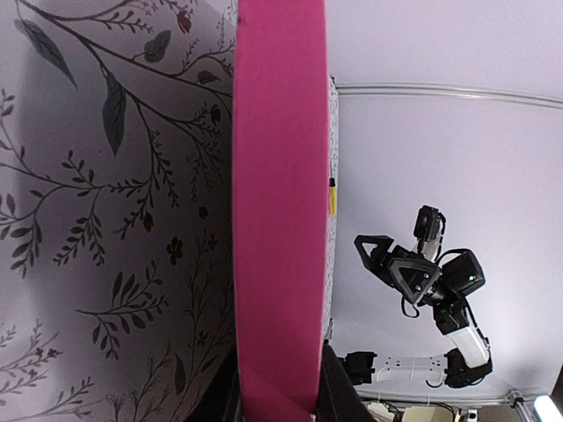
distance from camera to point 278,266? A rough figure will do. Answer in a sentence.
I'd say 6 cm.
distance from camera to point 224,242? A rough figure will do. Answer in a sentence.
I'd say 24 cm.
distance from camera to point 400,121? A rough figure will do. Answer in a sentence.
I'd say 83 cm.
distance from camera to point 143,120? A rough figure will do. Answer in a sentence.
I'd say 14 cm.
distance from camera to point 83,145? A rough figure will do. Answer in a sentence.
I'd say 11 cm.
